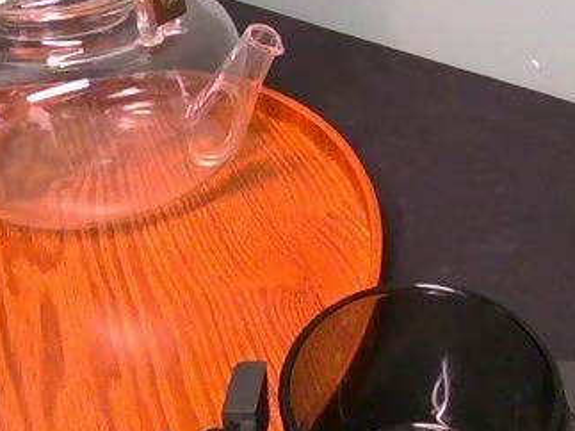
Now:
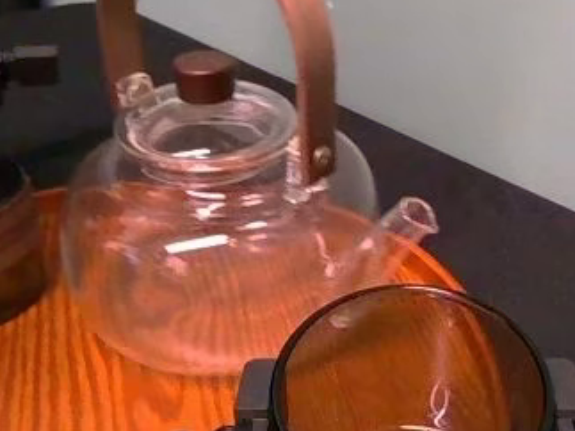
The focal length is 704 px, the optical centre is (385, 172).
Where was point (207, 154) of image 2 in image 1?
[56, 3]
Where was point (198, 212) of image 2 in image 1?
[55, 61]
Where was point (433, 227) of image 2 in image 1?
[279, 47]
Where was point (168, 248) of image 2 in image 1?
[28, 99]
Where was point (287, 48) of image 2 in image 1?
out of view
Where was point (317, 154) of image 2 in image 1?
out of view
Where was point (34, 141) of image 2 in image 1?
out of view
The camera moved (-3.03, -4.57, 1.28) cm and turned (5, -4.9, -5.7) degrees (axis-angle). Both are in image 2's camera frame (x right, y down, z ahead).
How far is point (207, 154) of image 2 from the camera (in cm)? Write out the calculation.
In image 1: (56, 3)
Lens distortion: small
Corrected for the turn = (56, 3) rotated by (-5, 4.9, 5.7) degrees = (146, 44)
Parallax in y = 44 - 154 = -110 px
Pixels from centre = 44 - 172 = -128 px
Depth = (focal length · move down - pixels from centre · move ahead) / parallax = (704 · (-4.57) - (-128) · 1.28) / (-110) = (-3217.28 - (-163.84)) / (-110) = -3053.44 / (-110) = 27.8 cm
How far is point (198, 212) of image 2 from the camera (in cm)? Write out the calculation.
In image 1: (55, 61)
Lens distortion: small
Corrected for the turn = (55, 61) rotated by (-5, 4.9, 5.7) degrees = (138, 98)
Parallax in y = 98 - 212 = -114 px
Pixels from centre = 98 - 172 = -74 px
Depth = (focal length · move down - pixels from centre · move ahead) / parallax = (704 · (-4.57) - (-74) · 1.28) / (-114) = (-3217.28 - (-94.72)) / (-114) = -3122.56 / (-114) = 27.4 cm
